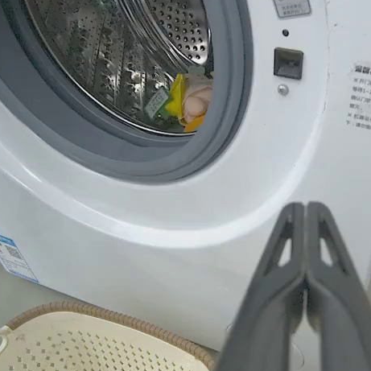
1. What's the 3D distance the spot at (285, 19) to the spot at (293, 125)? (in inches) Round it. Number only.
3
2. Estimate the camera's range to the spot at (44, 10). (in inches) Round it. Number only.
21
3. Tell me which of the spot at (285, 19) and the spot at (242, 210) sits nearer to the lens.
spot at (285, 19)
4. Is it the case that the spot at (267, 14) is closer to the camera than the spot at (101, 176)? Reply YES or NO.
YES
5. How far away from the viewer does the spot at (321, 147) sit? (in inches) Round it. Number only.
12
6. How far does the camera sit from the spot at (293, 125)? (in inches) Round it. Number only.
12
